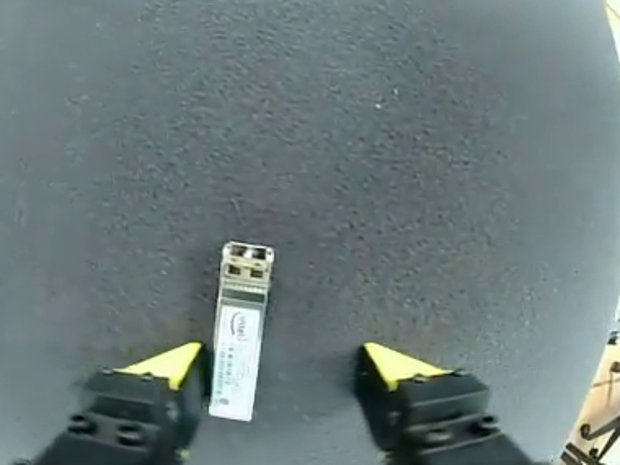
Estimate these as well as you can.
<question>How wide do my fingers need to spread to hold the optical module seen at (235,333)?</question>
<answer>1.4 cm</answer>
